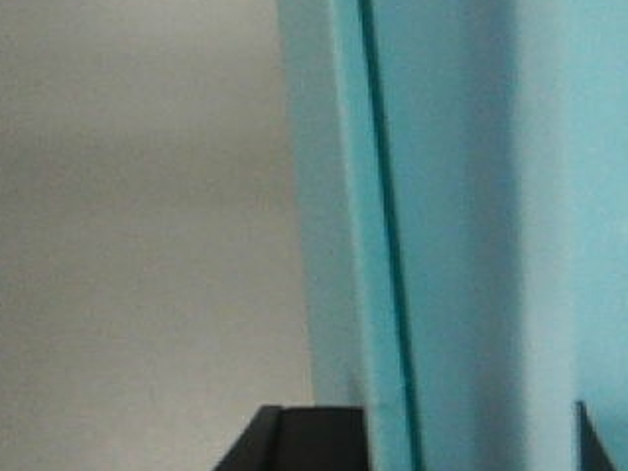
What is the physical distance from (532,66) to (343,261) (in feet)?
0.159

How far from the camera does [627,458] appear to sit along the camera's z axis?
0.577 feet

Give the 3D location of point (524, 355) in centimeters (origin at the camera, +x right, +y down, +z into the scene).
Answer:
(1.5, 0.9, 6.9)

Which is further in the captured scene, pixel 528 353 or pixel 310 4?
pixel 310 4

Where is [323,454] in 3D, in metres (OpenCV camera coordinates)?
(0.001, 0.021, 0.095)

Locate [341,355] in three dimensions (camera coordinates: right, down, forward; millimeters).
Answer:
(4, 15, 126)

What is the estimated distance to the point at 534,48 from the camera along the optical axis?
6.4 cm

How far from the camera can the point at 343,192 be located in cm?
9.6

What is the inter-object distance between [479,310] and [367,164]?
0.077ft

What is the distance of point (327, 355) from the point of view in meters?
0.182

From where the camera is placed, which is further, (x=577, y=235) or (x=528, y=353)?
(x=577, y=235)

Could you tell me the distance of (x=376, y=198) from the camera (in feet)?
0.293

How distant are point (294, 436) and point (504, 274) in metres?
0.037

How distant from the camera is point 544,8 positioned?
63 mm

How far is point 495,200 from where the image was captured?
0.068 metres

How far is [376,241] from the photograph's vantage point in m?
0.089

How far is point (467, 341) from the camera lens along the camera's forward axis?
2.91 inches
